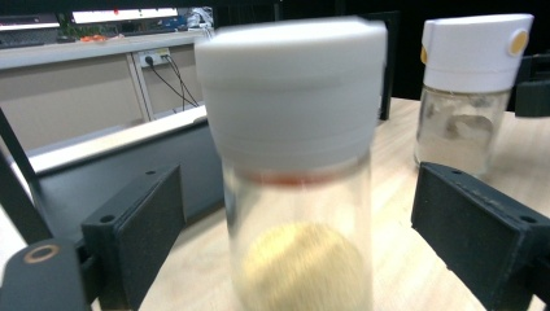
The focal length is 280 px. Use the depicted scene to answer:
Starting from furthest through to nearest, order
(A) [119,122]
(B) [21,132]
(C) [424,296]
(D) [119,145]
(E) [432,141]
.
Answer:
(A) [119,122] > (B) [21,132] > (D) [119,145] > (E) [432,141] > (C) [424,296]

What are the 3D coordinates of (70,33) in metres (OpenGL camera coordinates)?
(-1.106, 0.669, -1.518)

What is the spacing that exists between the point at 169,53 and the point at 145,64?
0.494 feet

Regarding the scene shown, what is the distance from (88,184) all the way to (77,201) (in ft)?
0.098

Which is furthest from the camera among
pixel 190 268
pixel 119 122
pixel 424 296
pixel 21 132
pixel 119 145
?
pixel 119 122

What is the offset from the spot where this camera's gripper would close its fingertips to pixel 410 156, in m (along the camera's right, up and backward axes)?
(0.143, 0.007, -0.202)

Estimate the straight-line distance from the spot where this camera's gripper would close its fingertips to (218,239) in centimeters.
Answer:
12.5

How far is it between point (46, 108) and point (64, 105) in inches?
2.60

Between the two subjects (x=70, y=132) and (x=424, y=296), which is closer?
(x=424, y=296)

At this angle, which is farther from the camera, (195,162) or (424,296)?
(195,162)

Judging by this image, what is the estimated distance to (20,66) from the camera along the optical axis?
1096mm

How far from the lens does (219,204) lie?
24.6cm

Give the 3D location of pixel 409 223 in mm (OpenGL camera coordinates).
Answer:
(104, -52, -216)

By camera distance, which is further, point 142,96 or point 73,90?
point 142,96

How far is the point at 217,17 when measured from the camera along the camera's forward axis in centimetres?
144.8

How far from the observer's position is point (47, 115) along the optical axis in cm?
119.7

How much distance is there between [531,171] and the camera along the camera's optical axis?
0.916 feet

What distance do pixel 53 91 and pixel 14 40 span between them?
475 millimetres

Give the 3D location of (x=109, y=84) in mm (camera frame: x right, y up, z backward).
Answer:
(-798, 345, -1357)

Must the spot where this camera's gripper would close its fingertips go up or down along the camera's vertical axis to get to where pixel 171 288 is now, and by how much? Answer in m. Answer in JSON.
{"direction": "down", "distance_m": 0.075}

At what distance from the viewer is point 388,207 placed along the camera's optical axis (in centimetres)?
23.5

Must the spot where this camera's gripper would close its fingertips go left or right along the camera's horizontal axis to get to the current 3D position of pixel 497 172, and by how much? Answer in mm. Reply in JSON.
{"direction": "right", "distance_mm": 213}

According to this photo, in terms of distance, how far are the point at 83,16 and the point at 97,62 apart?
18.61 inches

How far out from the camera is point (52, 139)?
122.7cm

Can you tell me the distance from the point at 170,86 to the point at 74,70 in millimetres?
481

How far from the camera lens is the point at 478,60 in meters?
0.240

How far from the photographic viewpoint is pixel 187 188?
0.264m
